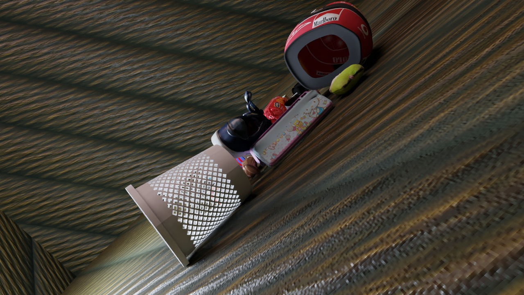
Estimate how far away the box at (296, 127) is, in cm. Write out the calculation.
Endpoints: (257, 160), (322, 95)
Real size ≈ 21.8 cm
Apparent size = √((322 - 257)² + (160 - 95)²) = 92 px
Focal length ≈ 380 px
Distance = focal length × real size / apparent size = 380 × 21.8 / 92 = 90.0 cm
